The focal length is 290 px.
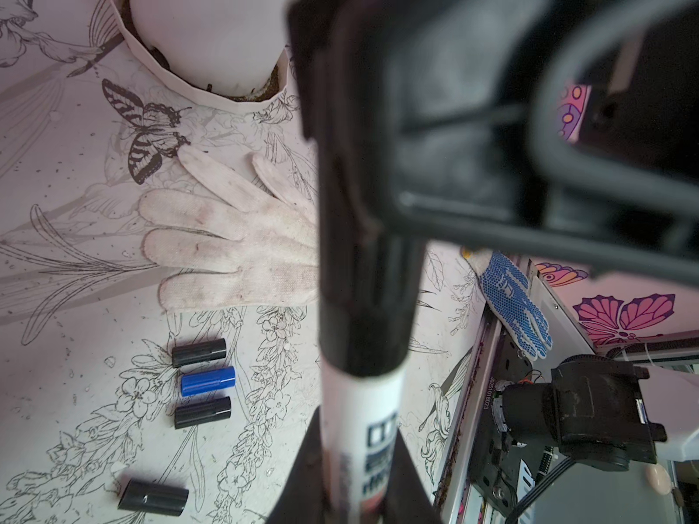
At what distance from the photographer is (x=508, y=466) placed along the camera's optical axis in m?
0.347

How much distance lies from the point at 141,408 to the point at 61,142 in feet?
0.609

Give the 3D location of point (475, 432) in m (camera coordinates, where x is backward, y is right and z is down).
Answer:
(-0.341, 0.146, 0.185)

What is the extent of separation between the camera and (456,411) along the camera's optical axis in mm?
345

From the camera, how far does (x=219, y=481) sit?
8.02 inches

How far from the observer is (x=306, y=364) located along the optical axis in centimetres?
26.2

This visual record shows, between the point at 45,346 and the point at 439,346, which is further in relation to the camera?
the point at 439,346

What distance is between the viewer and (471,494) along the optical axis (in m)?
0.315

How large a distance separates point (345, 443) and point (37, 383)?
0.716 feet

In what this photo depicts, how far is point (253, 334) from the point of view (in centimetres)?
24.6

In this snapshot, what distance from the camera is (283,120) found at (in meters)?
0.337

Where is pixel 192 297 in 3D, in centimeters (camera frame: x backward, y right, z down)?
(-22.5, -11.8, 2.5)

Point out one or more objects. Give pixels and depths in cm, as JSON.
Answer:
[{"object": "pen", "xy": [365, 426], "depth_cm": 4.6}]

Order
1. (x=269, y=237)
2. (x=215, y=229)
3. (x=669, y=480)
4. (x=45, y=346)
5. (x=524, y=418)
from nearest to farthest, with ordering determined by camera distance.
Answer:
(x=45, y=346) < (x=215, y=229) < (x=269, y=237) < (x=524, y=418) < (x=669, y=480)

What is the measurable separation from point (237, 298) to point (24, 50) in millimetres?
230

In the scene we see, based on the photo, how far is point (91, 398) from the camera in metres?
0.181

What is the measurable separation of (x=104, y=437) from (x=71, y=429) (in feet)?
0.057

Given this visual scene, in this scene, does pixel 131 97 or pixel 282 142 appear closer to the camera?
pixel 131 97
